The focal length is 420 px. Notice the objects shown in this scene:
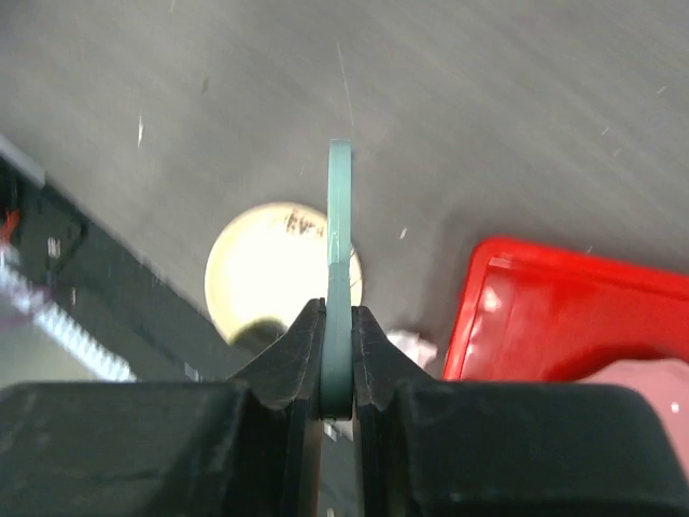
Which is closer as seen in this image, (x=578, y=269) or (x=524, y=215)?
(x=578, y=269)

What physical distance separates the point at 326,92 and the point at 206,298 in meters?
0.235

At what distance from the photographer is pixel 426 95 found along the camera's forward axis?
389mm

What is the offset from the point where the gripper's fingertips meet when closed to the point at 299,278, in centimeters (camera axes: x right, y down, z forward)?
(-4.2, 0.2, 26.1)

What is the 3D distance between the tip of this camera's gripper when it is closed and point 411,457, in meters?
0.112

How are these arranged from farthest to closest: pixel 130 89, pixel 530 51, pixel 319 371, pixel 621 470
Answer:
pixel 130 89, pixel 530 51, pixel 319 371, pixel 621 470

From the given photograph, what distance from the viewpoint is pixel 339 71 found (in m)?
0.394

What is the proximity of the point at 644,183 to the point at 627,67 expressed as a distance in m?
0.104

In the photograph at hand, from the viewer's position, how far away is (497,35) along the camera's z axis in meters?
0.378

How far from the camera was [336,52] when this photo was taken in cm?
39.2

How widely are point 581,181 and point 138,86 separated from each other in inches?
17.07

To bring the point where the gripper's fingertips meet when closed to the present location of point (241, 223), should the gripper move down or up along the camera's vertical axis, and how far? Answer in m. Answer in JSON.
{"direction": "up", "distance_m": 0.051}

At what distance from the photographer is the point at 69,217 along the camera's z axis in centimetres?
42.6

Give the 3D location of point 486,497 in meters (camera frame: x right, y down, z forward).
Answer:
(0.010, 0.017, 0.029)

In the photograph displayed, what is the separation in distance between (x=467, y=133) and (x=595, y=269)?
0.534ft

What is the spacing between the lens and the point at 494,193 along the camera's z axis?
0.391 m

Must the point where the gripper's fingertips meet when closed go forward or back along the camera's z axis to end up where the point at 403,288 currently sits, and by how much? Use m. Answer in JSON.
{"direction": "forward", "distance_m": 0.258}

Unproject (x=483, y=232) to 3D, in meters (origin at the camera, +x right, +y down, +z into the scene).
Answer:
(0.129, -0.024, 0.396)

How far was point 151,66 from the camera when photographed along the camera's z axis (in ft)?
1.343

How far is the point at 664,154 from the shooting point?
374 mm

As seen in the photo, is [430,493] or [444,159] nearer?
[430,493]

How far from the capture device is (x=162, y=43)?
0.406m

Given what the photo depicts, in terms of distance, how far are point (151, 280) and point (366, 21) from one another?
32.8 cm

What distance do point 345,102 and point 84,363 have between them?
38.1cm

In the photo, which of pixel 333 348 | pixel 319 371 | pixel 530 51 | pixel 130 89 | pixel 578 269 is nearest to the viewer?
pixel 319 371

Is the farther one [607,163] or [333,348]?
[607,163]

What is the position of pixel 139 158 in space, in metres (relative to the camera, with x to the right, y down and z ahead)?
(-0.207, -0.099, 0.419)
